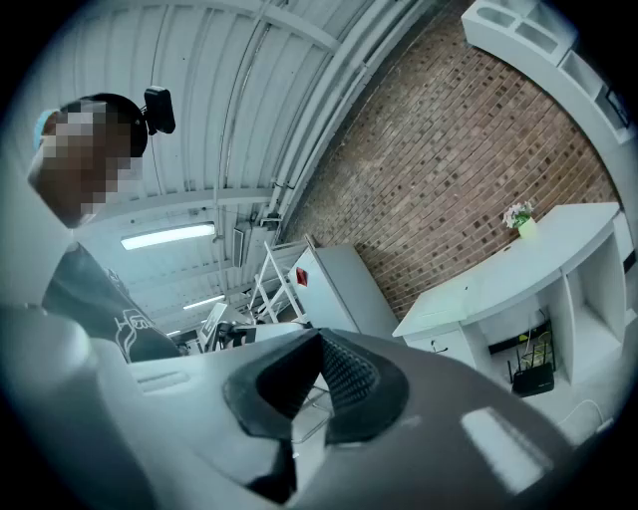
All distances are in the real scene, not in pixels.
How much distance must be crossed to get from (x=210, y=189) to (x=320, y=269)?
171.7 cm

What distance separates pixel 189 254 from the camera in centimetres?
231.8

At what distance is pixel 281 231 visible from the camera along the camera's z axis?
2.77 m

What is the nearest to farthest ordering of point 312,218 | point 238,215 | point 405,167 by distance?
point 405,167 → point 312,218 → point 238,215

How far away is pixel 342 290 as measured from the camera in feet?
3.73

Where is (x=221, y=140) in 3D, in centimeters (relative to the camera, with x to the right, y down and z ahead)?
(-100.1, -117.3, 117.9)

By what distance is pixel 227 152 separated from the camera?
53.24 inches

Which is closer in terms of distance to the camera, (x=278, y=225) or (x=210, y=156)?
(x=210, y=156)

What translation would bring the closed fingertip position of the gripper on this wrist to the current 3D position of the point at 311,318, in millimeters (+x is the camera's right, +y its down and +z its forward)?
(-64, 557, 1271)

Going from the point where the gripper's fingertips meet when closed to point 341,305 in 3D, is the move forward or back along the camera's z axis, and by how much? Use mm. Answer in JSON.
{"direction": "forward", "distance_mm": 955}

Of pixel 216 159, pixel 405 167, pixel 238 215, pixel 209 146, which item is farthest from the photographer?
pixel 238 215

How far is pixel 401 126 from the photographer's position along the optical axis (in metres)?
0.93

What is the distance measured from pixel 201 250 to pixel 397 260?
312.9 centimetres

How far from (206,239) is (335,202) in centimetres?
226.9

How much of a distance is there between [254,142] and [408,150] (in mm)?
1582

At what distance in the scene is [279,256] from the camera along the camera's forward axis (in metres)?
1.73

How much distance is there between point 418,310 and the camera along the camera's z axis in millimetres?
835

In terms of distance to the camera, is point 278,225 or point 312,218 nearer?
point 312,218

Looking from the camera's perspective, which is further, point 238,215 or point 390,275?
point 238,215

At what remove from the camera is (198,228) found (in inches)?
60.11

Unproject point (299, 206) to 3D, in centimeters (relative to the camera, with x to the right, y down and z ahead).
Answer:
(-29.0, -71.7, 219.3)

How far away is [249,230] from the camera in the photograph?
7.647ft

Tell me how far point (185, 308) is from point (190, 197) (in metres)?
3.13

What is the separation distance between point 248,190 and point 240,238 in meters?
0.83

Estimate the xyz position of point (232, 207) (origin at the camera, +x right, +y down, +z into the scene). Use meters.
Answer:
(-1.309, -0.713, 2.064)

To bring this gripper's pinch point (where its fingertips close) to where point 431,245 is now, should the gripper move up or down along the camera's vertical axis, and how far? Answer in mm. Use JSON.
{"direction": "up", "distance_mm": 123}

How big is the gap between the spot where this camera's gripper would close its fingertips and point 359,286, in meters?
1.22
